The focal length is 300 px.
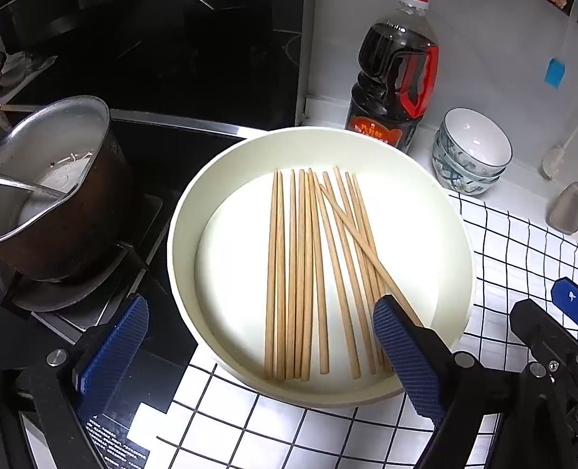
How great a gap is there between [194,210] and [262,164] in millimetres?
104

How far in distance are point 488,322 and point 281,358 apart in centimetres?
25.9

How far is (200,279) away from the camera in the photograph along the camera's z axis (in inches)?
10.98

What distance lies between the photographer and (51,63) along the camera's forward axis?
371 millimetres

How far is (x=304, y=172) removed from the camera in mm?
357

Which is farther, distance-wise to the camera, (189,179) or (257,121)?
(257,121)

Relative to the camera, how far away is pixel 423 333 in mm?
87

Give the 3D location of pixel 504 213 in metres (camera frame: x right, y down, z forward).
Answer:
(0.330, -0.025, 0.365)

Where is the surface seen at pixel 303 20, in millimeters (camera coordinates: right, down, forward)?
(23, -246, 279)

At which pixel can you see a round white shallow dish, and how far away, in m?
[462, 240], 0.267 m

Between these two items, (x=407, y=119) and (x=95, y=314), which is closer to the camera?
(x=95, y=314)

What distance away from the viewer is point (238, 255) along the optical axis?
298mm

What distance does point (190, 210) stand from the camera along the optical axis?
27.3 centimetres

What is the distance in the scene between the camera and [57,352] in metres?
0.061

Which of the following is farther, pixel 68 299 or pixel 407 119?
pixel 407 119

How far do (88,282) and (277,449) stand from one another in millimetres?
240

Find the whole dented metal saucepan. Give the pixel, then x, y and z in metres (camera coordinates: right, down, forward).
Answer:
(68, 201), at (-0.161, -0.022, 0.173)

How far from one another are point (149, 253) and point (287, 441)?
24.7 centimetres

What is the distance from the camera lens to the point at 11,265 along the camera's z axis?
18.0 centimetres
